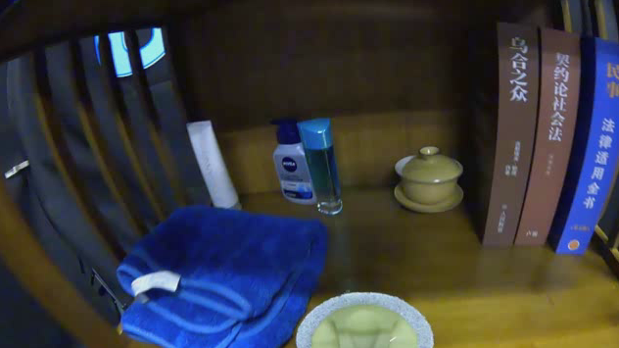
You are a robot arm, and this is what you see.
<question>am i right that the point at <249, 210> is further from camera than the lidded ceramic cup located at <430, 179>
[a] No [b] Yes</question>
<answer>[b] Yes</answer>
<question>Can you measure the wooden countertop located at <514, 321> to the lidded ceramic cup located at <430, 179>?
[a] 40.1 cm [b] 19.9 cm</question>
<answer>[b] 19.9 cm</answer>
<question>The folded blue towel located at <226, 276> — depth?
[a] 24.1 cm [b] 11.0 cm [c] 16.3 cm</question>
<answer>[a] 24.1 cm</answer>
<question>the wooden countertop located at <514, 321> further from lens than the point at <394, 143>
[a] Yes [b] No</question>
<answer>[b] No</answer>
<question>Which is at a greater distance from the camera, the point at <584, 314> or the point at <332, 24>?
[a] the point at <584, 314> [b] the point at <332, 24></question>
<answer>[b] the point at <332, 24></answer>
